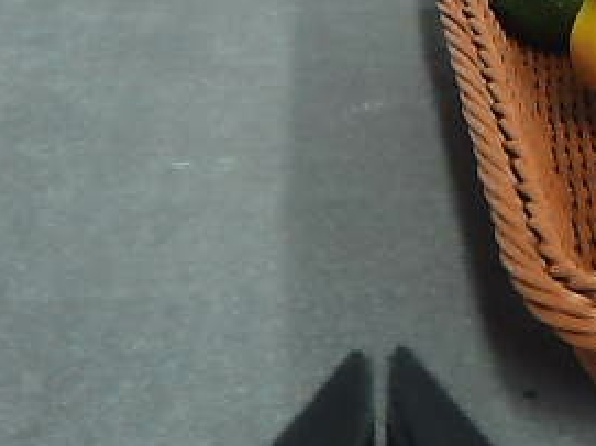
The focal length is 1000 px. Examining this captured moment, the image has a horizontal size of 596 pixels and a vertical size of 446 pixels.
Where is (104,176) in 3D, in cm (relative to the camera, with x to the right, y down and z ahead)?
(-7.1, -1.7, 37.4)

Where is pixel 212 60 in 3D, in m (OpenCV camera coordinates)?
(-0.038, -0.072, 0.443)

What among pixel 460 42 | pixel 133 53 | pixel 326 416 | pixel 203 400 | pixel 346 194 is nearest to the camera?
pixel 326 416

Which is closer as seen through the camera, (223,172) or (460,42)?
(460,42)

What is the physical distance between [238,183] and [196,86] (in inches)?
2.97

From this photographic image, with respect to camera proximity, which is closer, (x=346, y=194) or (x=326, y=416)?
(x=326, y=416)

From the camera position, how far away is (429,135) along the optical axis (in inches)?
15.13

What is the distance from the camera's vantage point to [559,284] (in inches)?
8.69

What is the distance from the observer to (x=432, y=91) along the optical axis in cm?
41.3

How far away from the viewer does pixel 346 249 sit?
333mm

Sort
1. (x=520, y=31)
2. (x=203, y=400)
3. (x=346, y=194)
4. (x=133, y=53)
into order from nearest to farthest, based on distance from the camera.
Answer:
1. (x=203, y=400)
2. (x=346, y=194)
3. (x=520, y=31)
4. (x=133, y=53)

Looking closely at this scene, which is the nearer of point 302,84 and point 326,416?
point 326,416

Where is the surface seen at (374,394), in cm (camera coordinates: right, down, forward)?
(2.2, 4.7, 28.1)

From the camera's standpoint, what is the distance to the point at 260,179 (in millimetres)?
367

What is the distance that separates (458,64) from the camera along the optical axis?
30.6 cm

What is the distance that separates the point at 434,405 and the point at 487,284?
21.3cm

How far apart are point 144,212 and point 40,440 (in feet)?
0.329

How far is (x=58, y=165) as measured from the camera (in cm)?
38.0

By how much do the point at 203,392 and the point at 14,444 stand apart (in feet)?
0.164

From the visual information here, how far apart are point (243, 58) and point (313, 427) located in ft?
1.165

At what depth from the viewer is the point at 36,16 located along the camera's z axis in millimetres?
486

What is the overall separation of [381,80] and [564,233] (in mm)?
174

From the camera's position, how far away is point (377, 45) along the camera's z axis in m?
0.448
